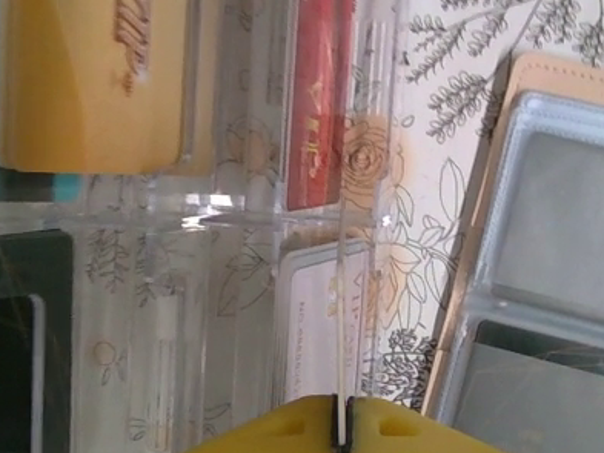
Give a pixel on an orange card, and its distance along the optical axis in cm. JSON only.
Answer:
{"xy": [94, 11], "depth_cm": 13.2}

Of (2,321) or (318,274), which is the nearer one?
(2,321)

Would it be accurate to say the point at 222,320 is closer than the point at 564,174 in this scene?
No

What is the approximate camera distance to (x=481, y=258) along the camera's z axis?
0.190 meters

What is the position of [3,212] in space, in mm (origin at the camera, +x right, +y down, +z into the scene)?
(-63, -3, 129)

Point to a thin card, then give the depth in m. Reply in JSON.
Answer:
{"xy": [341, 418], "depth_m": 0.081}

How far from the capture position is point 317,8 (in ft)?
0.523

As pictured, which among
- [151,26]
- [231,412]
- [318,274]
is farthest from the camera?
[231,412]

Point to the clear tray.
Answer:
(219,224)

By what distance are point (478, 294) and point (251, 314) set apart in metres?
0.077

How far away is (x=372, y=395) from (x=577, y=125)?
0.112m

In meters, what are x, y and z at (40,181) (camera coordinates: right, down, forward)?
(-0.057, -0.010, 0.133)

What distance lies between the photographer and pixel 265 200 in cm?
20.4

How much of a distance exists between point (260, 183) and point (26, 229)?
3.36 inches

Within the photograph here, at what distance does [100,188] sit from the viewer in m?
0.146

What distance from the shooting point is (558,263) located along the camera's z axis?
18.7cm

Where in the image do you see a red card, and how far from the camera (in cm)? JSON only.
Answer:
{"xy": [317, 40], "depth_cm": 16.2}

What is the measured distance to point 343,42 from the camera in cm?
18.7

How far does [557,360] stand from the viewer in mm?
189

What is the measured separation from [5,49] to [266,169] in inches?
3.83

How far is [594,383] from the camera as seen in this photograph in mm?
188
